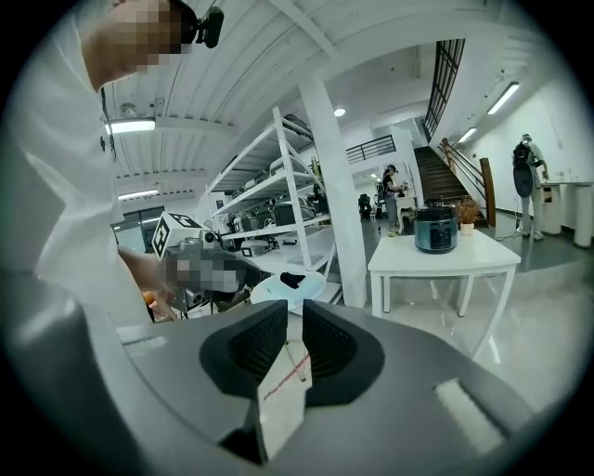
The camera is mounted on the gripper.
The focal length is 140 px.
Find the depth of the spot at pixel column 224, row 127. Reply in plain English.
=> About 6.2 feet from the camera.
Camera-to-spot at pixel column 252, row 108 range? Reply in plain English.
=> Somewhere near 5.5 feet.
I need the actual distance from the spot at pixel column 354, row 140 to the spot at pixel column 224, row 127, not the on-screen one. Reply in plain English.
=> Just about 21.2 feet.
